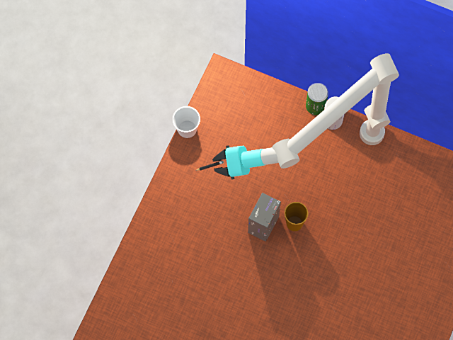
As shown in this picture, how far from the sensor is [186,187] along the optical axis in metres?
3.94

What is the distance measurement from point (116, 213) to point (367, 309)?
4.594 ft

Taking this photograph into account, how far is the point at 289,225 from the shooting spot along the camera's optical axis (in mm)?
3839

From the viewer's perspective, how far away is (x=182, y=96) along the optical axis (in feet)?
16.54

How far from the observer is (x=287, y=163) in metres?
3.56

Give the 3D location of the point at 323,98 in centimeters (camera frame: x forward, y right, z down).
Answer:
(391.1, 30.8, -22.8)

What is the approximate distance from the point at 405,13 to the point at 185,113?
77.3 centimetres

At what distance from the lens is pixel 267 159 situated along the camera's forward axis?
3.59 meters

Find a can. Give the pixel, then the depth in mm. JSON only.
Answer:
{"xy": [316, 98], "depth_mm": 3910}

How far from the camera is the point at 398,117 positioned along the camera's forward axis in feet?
15.36

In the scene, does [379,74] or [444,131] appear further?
[444,131]

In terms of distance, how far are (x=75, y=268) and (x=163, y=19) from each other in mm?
1116

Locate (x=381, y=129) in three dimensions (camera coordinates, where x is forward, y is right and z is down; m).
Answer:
(3.968, 0.500, -0.129)

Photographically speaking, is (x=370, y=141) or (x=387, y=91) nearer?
(x=387, y=91)

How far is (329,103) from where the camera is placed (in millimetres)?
3891

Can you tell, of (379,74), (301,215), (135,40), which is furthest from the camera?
(135,40)

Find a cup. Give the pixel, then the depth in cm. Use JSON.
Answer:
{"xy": [295, 215], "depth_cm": 390.2}

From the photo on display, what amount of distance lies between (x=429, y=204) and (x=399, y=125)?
86.7 cm

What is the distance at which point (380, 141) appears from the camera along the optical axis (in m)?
3.98
